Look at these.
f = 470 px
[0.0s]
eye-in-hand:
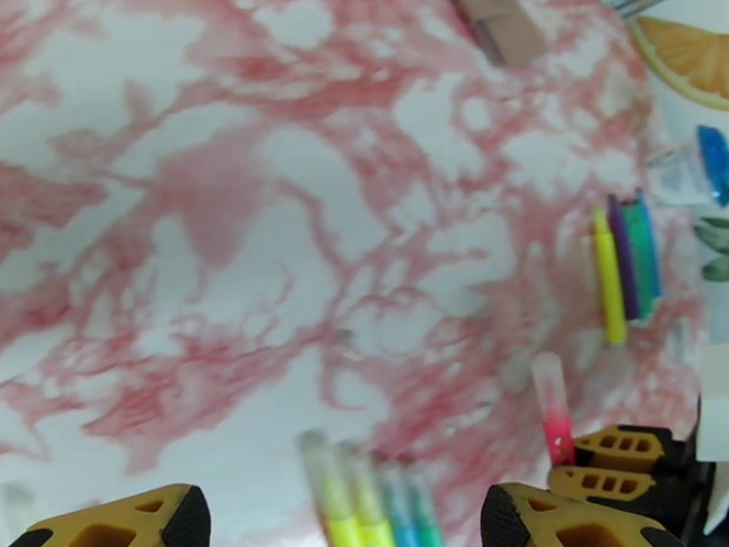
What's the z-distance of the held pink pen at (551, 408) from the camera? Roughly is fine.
22 centimeters.
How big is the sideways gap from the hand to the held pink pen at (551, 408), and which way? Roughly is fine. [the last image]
Right by 11 centimeters.
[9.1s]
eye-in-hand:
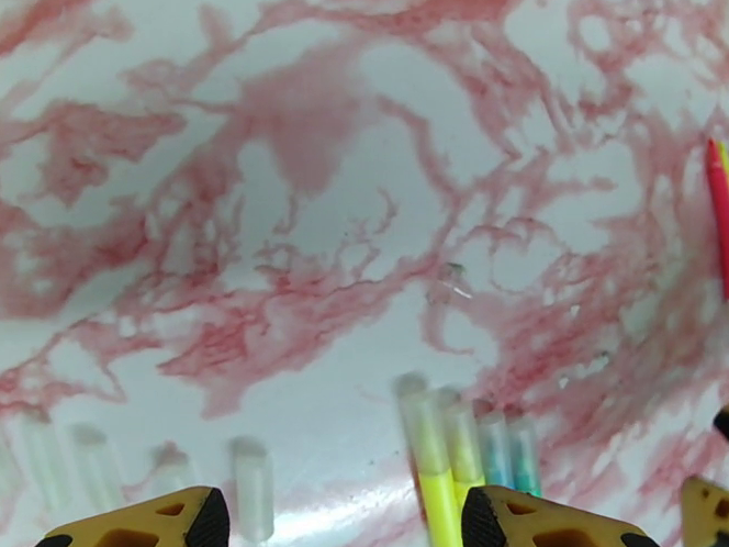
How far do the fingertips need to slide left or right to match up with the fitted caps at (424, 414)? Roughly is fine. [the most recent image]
Right by 3 centimeters.
